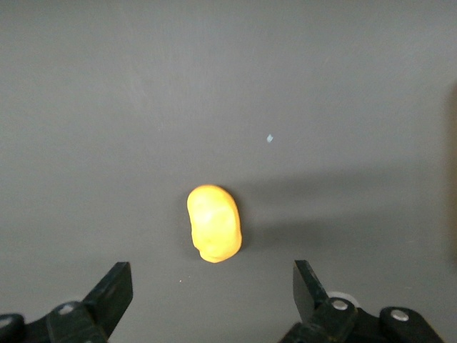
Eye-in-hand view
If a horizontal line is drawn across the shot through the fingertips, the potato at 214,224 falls above it.
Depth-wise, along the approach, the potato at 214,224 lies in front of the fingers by 142 mm.
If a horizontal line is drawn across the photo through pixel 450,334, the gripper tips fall above it.
